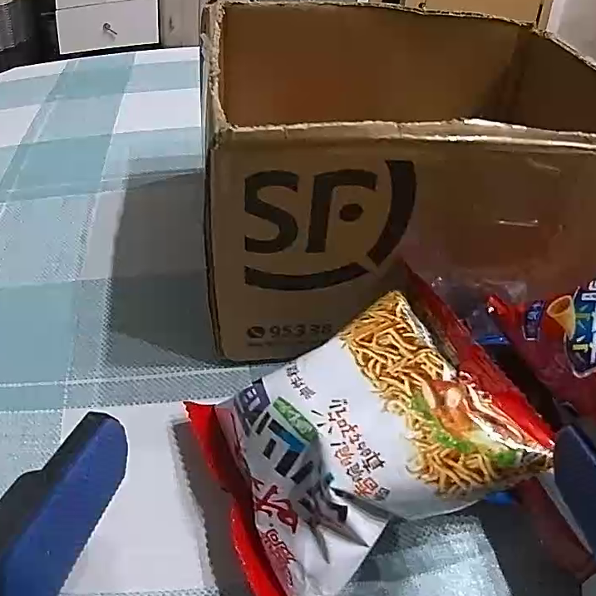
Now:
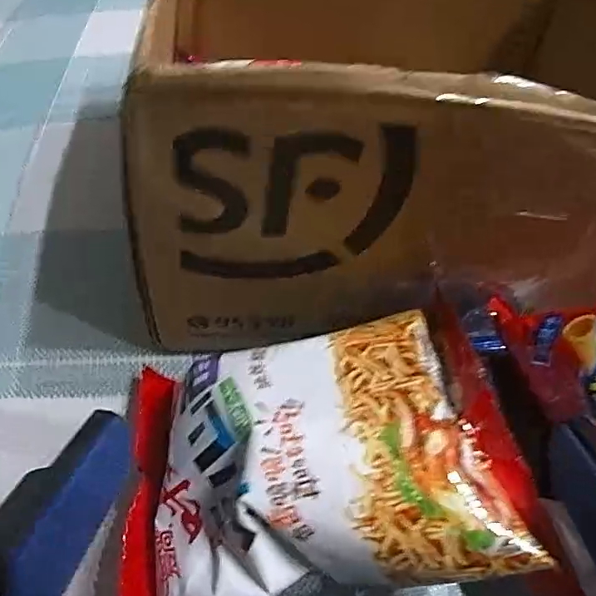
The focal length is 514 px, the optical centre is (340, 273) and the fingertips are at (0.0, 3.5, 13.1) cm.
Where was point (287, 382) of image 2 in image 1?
[325, 387]
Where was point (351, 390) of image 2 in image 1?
[376, 376]
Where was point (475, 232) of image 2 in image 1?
[466, 240]
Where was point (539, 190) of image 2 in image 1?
[512, 202]
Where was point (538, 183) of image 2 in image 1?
[509, 197]
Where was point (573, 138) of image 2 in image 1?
[531, 159]
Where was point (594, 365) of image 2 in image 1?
[573, 331]
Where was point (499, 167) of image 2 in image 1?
[477, 186]
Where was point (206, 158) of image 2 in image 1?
[267, 192]
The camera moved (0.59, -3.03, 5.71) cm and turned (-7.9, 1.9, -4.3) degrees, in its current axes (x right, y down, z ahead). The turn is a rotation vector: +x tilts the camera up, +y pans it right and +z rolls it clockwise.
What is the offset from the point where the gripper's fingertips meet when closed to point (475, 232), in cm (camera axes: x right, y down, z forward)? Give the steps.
In image 1: (466, 240)
Lens distortion: small
With the camera's turn undone = (466, 240) rotated by (7.9, -1.9, 4.3) degrees = (455, 177)
Shift in y = 177 - 232 = -55 px
Pixels from centre = 177 - 273 = -96 px
Depth = (focal length × move down - pixels from centre × move ahead) / shift = (514 × (-3.03) - (-96) × 5.71) / (-55) = (-1557.42 - (-548.16)) / (-55) = -1009.26 / (-55) = 18.4 cm
Right of the camera ≈ 5.0 cm
Down from the camera ≈ -1.5 cm
From the fingertips = (right, down, depth) - fingertips = (5.0, -1.5, 18.4) - (0.0, 3.5, 13.1) = (5.0, -5.0, 5.3) cm
Between the fingers? no
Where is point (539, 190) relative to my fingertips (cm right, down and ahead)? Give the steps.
In image 1: (512, 202)
Lens distortion: large, but it mostly cancels out here
With the camera's turn undone = (512, 202) rotated by (7.9, -1.9, 4.3) degrees = (505, 142)
Shift in y = 142 - 190 = -48 px
Pixels from centre = 142 - 273 = -131 px
Depth = (focal length × move down - pixels from centre × move ahead) / shift = (514 × (-3.03) - (-131) × 5.71) / (-48) = (-1557.42 - (-748.01)) / (-48) = -809.41 / (-48) = 16.9 cm
Right of the camera ≈ 7.0 cm
Down from the camera ≈ -2.9 cm
From the fingertips = (right, down, depth) - fingertips = (7.0, -2.9, 16.9) - (0.0, 3.5, 13.1) = (7.0, -6.4, 3.8) cm
Between the fingers? no
